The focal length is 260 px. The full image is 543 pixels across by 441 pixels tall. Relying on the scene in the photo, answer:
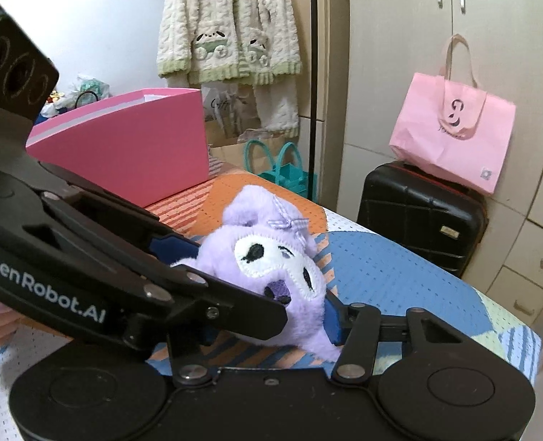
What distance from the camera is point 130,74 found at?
1168 mm

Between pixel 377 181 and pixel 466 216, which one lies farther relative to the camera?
pixel 377 181

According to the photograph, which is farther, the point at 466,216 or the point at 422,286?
the point at 466,216

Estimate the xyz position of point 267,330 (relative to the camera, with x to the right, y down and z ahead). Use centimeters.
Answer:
(-0.1, 4.5, 10.3)

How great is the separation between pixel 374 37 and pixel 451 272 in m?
0.741

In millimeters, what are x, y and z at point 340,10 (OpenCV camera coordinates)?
(286, -884, 834)

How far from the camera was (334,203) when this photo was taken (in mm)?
1226

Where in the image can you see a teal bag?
[285,171]

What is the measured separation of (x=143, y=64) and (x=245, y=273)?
156.2cm

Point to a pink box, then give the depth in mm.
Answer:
(131,146), 230 mm

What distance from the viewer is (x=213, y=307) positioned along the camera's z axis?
0.087m

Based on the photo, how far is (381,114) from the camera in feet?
2.565

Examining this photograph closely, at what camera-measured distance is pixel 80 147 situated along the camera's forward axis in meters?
0.191

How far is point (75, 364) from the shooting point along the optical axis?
4.6cm

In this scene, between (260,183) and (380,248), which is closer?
(380,248)

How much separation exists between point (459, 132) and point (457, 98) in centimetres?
9.9

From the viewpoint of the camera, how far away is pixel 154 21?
3.532 ft

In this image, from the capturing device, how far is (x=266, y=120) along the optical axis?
45.90 inches

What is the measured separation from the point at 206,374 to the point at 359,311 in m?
0.068
